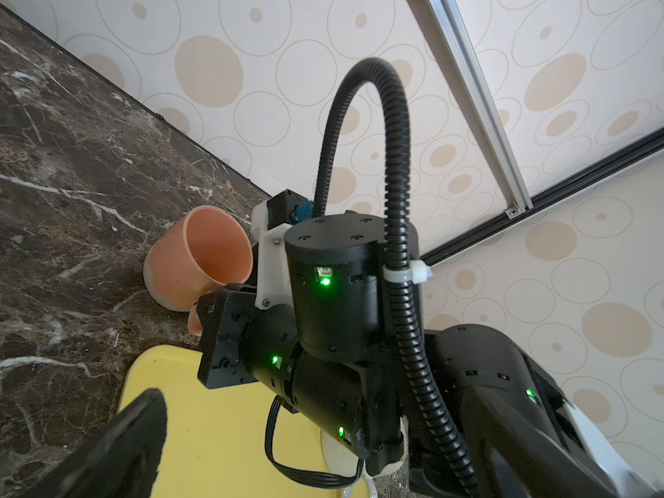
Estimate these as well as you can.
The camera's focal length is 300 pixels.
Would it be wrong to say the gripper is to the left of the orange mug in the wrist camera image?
Yes
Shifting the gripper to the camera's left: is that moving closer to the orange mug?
Yes
